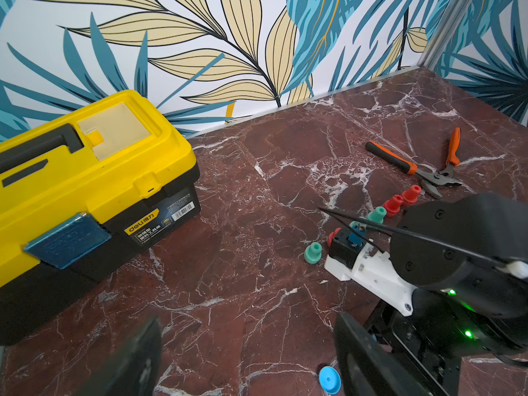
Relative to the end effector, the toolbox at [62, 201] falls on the left.
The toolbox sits 24.1 cm from the camera.
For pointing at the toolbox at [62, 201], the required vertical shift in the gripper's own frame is down.
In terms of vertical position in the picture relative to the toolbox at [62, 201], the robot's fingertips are further down.
